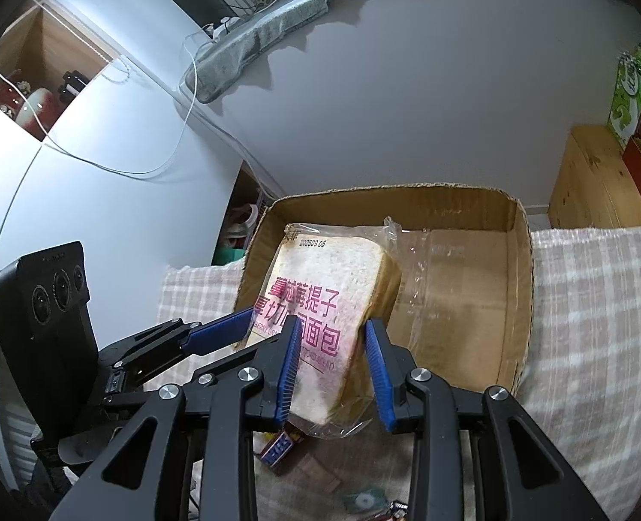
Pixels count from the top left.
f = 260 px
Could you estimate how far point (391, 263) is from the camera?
approximately 12.1 centimetres

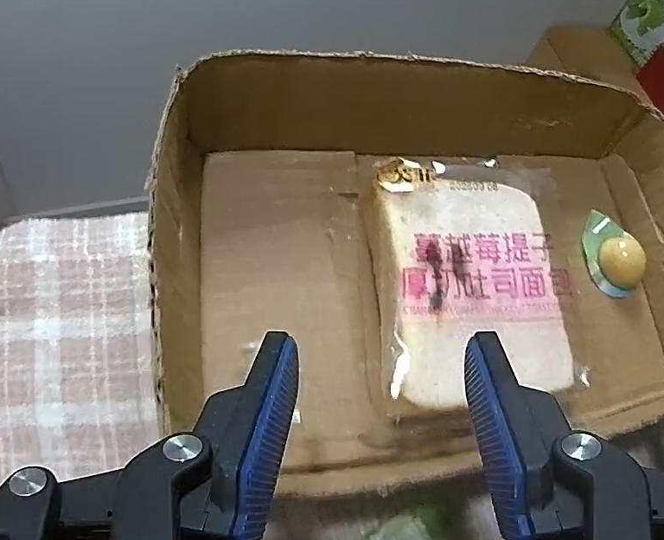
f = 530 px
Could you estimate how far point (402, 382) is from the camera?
approximately 19.6 centimetres

